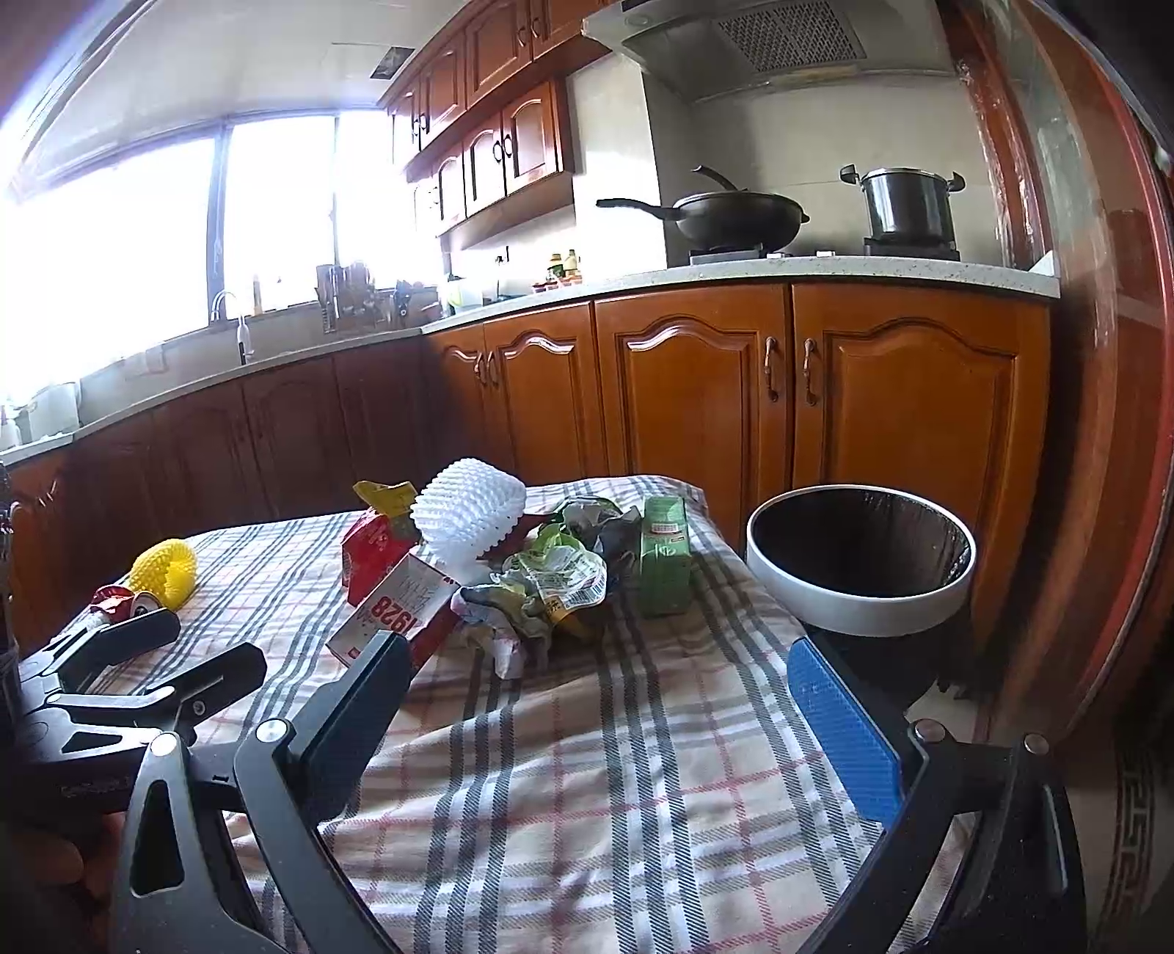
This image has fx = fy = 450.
Give a pixel on a white-rimmed trash bin, and its distance along the optical axis in cm. (863,562), 41 centimeters
